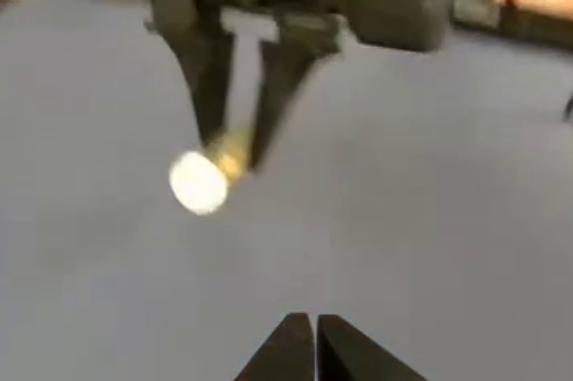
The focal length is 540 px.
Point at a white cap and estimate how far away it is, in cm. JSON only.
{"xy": [197, 178], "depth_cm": 26.1}
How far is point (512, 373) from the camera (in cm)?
28.5
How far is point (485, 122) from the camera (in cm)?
45.0
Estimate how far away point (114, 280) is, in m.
0.292
